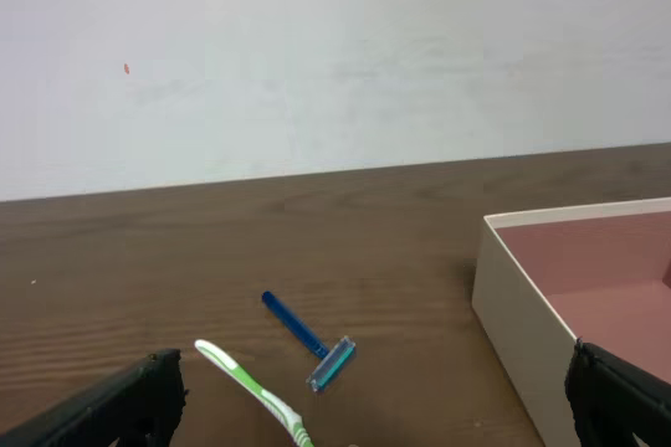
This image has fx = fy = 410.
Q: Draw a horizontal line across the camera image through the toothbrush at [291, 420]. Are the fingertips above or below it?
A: above
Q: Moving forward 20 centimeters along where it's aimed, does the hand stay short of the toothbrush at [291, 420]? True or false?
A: false
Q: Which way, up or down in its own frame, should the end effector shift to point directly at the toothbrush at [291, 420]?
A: down
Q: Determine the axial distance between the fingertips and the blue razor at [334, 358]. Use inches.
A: 6.2 inches
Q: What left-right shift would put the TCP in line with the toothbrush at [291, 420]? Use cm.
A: left 4.9 centimeters
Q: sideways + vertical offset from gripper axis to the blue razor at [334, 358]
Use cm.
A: left 2.5 centimeters and down 15.1 centimeters
